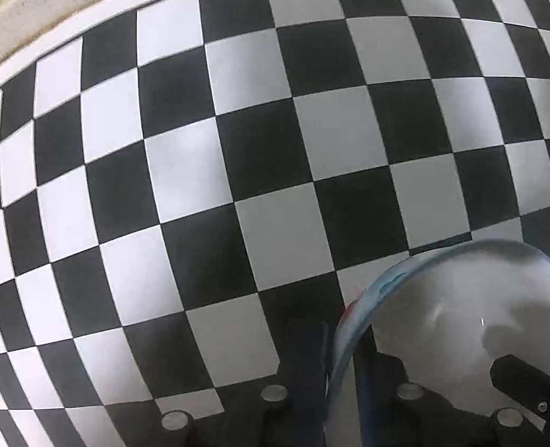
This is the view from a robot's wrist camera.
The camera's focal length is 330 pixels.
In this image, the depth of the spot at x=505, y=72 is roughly 17 cm.
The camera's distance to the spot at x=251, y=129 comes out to 17 cm.
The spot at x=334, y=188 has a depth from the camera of 17 cm.
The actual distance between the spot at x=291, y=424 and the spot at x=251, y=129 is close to 14 cm.
